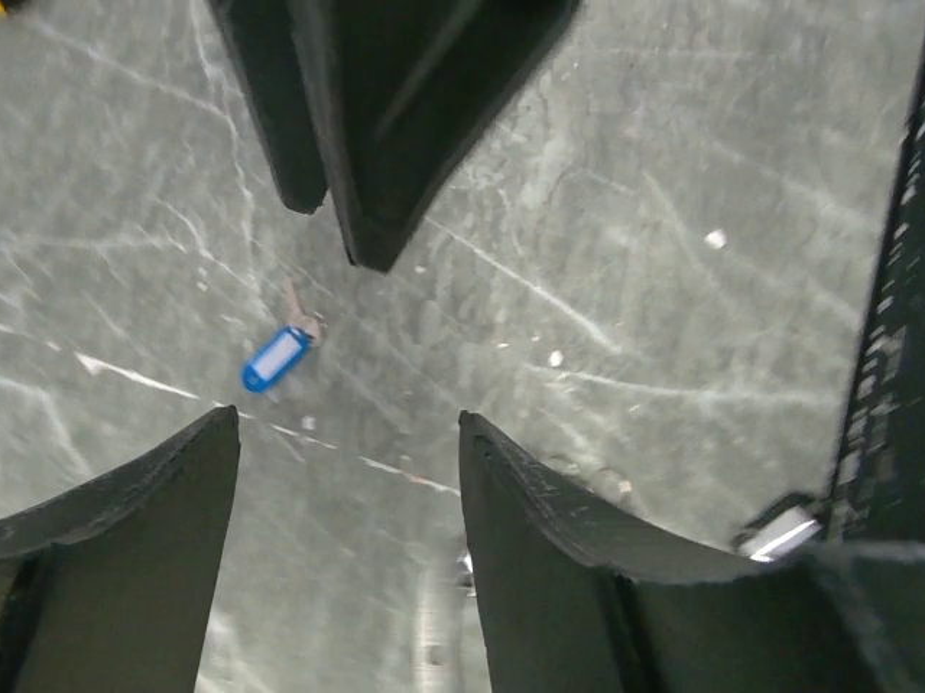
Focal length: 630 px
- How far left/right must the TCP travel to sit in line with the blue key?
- 0.047 meters to the left
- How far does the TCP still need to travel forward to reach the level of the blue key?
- 0.157 meters
